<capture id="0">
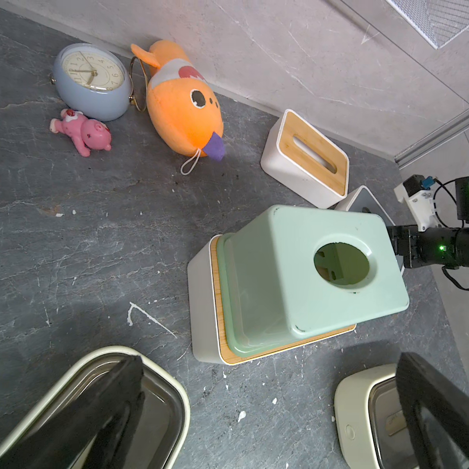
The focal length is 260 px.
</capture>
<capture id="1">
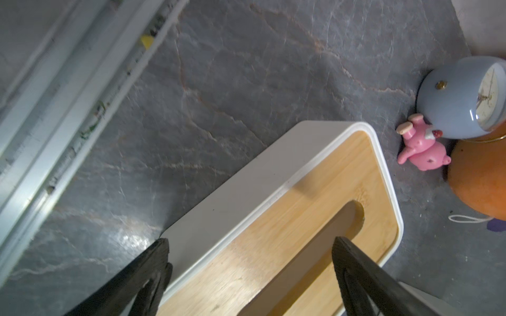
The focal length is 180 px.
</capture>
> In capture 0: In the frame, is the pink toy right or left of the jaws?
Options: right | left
left
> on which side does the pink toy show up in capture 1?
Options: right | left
right
